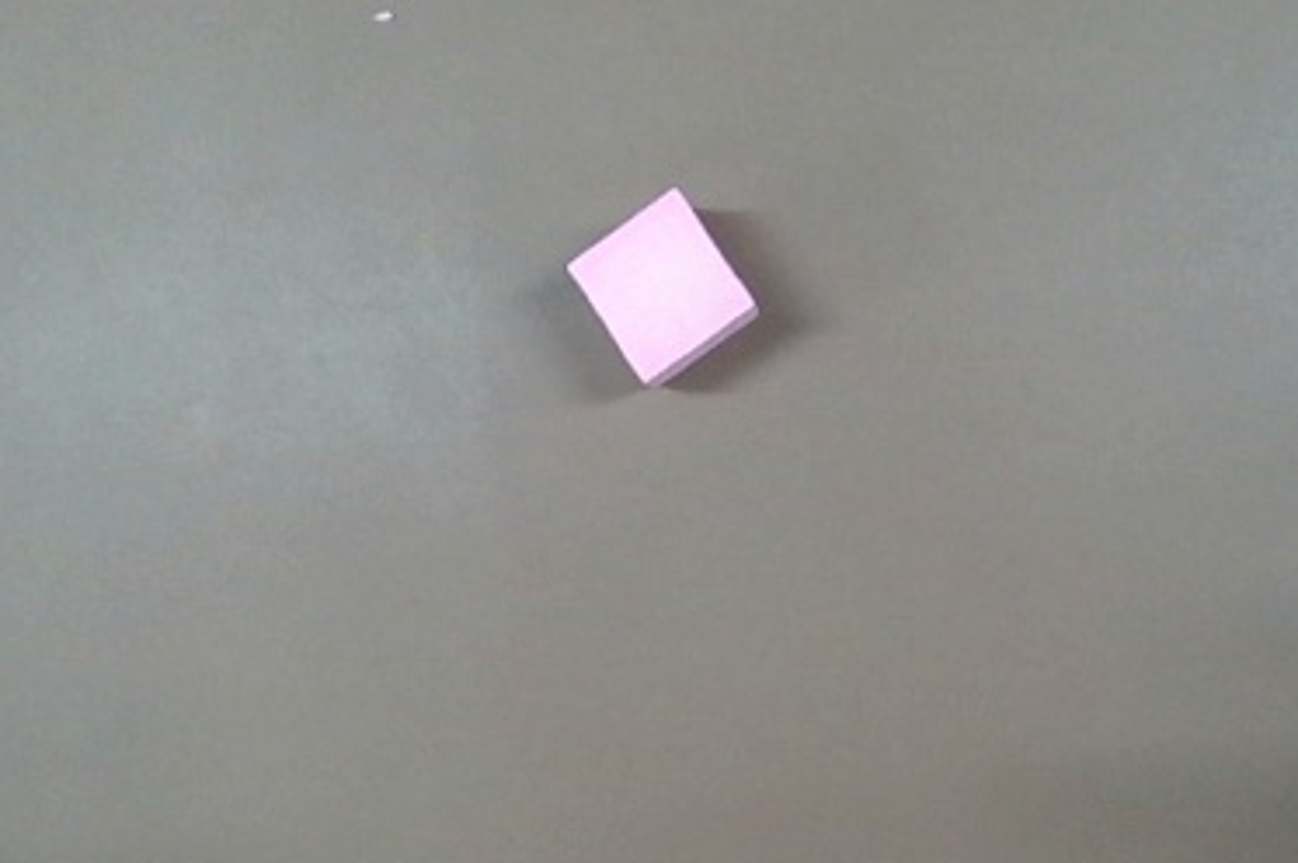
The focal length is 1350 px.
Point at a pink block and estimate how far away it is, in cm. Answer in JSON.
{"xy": [662, 290], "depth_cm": 58.7}
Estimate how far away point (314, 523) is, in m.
0.669
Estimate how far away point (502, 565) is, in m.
0.665
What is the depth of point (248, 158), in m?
0.652
